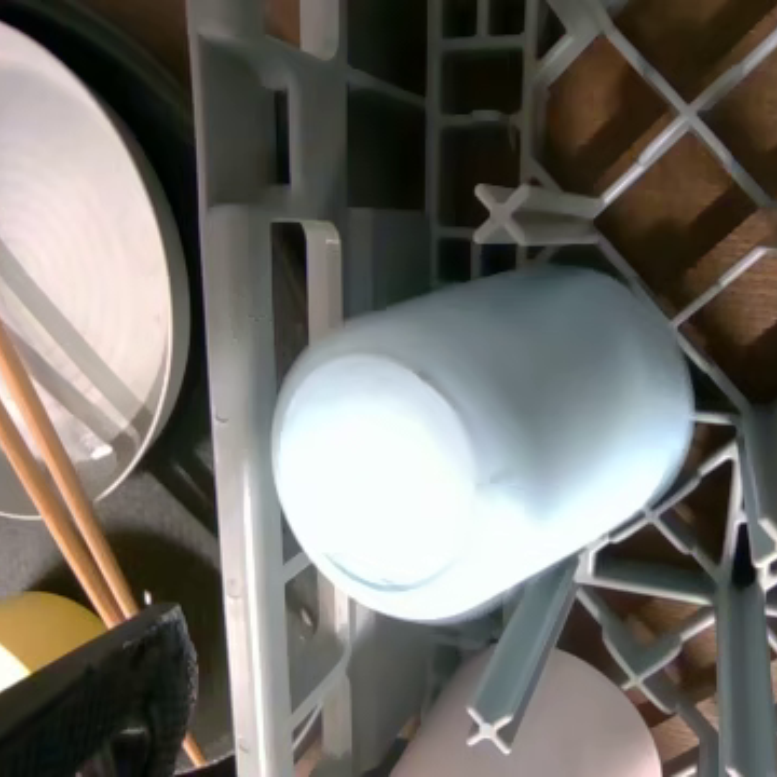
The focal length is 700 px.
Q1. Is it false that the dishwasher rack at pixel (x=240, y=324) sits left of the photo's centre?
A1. No.

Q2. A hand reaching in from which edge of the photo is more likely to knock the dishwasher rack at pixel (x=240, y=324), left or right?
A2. Left.

